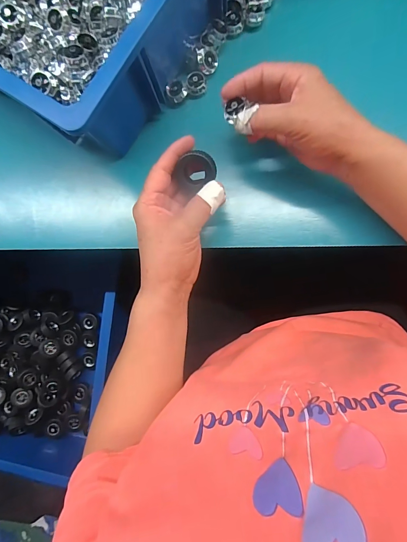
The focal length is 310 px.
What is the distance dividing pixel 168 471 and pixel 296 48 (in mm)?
620

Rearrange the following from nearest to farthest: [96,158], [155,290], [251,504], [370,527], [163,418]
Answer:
[370,527] < [251,504] < [163,418] < [155,290] < [96,158]

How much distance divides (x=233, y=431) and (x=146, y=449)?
0.07 m

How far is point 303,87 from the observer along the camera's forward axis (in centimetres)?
27.1

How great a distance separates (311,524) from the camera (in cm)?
15.0

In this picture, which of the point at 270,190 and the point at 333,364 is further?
the point at 270,190

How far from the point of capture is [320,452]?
18.4cm

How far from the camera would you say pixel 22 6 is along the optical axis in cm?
37.2

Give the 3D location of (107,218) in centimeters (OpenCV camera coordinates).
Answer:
(-11.4, -6.3, 37.0)

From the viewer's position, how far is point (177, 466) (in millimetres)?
203

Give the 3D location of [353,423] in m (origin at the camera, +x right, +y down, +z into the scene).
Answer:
(0.095, 0.096, 0.196)

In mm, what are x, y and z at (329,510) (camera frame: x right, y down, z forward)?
(62, 118, 154)

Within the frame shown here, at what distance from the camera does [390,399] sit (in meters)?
0.20

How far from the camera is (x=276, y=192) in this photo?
0.38 meters

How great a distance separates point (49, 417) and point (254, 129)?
0.61 metres

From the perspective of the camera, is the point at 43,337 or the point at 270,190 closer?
the point at 270,190

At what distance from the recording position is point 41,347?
1.929 feet

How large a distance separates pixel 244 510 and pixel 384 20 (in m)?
0.62

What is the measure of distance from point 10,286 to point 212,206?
50.5 cm

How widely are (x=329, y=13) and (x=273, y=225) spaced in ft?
1.28

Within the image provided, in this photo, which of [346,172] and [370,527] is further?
[346,172]

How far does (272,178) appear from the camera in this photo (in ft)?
1.24

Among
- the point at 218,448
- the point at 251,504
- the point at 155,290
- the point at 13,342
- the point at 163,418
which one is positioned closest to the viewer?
the point at 251,504
